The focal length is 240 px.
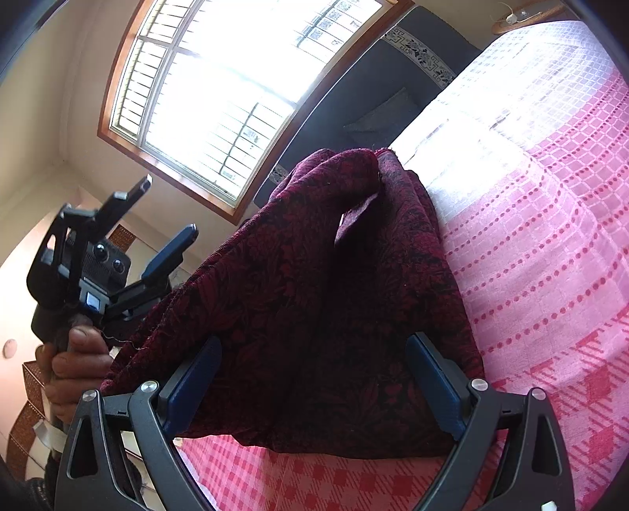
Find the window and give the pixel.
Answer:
[220,98]

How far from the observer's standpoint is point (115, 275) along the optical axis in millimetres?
185

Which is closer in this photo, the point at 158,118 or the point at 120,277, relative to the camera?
the point at 120,277

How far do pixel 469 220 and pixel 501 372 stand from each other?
0.12 m

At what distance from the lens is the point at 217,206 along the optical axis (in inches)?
69.31

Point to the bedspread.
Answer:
[550,165]

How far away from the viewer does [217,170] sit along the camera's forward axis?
1.79m

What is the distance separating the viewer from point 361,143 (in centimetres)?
100.1

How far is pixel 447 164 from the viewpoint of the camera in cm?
21.5

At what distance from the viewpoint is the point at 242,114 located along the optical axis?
1442mm

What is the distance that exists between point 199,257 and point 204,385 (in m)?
2.34

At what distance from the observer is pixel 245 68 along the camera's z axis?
1.15 m

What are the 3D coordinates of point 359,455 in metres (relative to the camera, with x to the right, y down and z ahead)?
(0.025, 0.101, 0.099)

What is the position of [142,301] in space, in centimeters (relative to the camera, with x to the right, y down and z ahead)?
(-14.3, 2.8, 16.5)

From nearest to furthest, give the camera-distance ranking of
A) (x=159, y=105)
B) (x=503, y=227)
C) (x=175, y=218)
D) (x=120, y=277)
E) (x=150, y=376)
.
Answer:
1. (x=150, y=376)
2. (x=503, y=227)
3. (x=120, y=277)
4. (x=159, y=105)
5. (x=175, y=218)

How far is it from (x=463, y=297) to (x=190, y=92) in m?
2.06

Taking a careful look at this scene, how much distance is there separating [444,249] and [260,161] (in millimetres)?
1671

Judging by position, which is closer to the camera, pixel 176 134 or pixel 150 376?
pixel 150 376

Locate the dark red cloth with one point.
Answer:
(315, 315)

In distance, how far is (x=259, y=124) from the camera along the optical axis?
1487 millimetres
